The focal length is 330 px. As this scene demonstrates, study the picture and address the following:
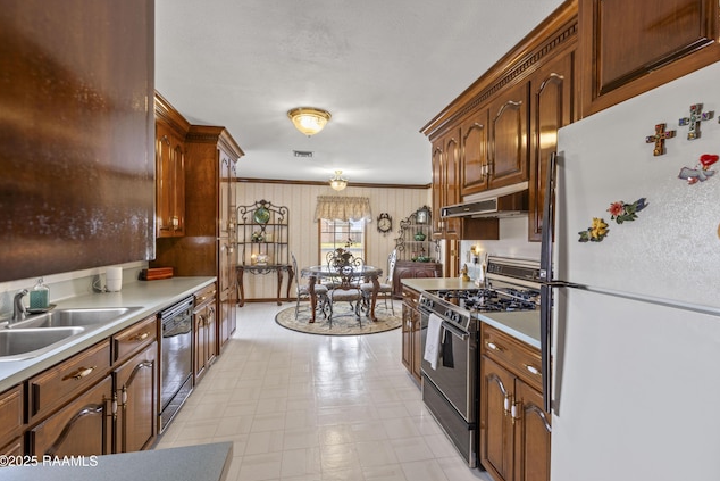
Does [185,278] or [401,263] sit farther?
[401,263]

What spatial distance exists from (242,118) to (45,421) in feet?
8.50

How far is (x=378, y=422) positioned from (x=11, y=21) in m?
2.65

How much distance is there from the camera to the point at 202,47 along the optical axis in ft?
6.27

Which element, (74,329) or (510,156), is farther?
(510,156)

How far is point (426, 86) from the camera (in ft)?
7.86

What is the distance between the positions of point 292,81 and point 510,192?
5.44ft

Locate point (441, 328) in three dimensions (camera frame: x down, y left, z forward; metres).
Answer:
(0.58, -0.54, 2.19)

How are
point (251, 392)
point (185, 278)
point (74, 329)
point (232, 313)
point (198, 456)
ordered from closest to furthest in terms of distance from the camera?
point (198, 456) < point (74, 329) < point (251, 392) < point (185, 278) < point (232, 313)

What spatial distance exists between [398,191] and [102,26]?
682 cm

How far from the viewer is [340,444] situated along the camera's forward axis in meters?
2.17

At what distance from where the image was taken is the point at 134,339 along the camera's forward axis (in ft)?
5.99

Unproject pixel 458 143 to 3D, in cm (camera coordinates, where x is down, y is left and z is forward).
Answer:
(-84, -86, 288)

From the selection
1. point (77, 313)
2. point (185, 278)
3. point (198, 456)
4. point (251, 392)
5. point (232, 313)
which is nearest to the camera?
point (198, 456)

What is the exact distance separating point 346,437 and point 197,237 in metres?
2.46

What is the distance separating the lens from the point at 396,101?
105 inches

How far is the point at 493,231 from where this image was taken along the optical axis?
2787mm

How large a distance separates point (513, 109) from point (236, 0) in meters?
1.69

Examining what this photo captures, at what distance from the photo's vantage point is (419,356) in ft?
9.20

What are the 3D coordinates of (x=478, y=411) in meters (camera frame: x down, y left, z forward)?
(0.98, -0.68, 1.90)

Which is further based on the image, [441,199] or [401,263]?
[401,263]

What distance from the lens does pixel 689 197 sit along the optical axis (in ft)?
2.38

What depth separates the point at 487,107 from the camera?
7.88ft
